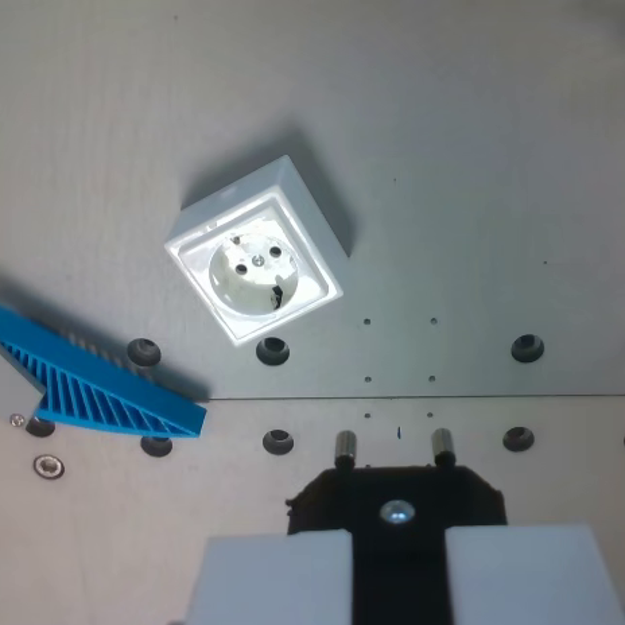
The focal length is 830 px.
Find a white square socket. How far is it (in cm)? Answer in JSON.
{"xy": [257, 248], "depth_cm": 38.5}
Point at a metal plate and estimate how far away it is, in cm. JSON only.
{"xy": [96, 556], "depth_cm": 52.2}
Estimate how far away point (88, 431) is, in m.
0.48
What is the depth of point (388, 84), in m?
0.38
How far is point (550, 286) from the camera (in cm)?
43.4
